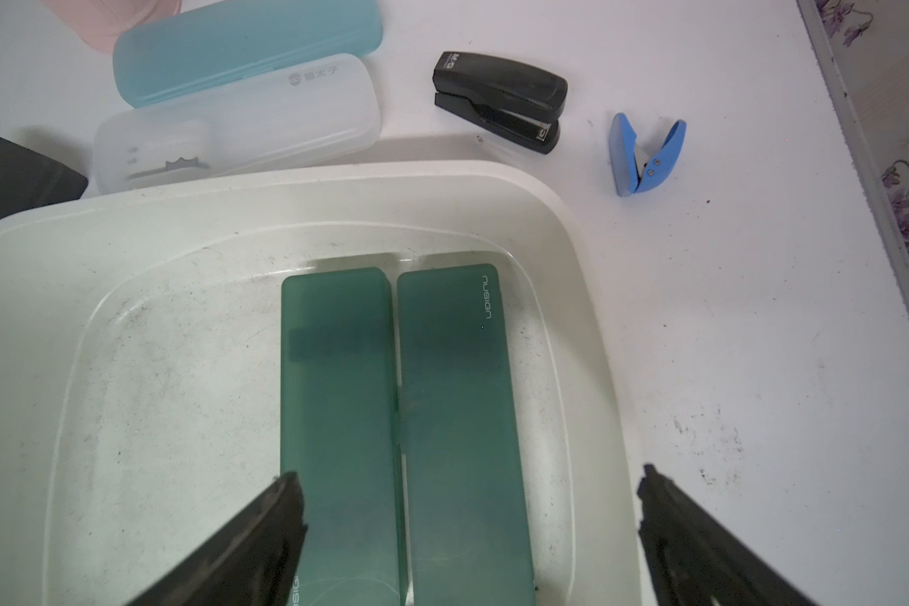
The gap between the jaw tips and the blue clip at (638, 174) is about 247 mm.
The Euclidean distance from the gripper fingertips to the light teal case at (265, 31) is 373 mm.
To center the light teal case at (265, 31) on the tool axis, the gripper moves 174 mm left and 145 mm up.
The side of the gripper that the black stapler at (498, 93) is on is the right.
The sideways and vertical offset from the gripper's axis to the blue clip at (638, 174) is 128 mm right and 48 mm up.
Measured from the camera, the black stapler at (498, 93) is 253 mm away.
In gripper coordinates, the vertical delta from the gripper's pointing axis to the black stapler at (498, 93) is 99 mm up.
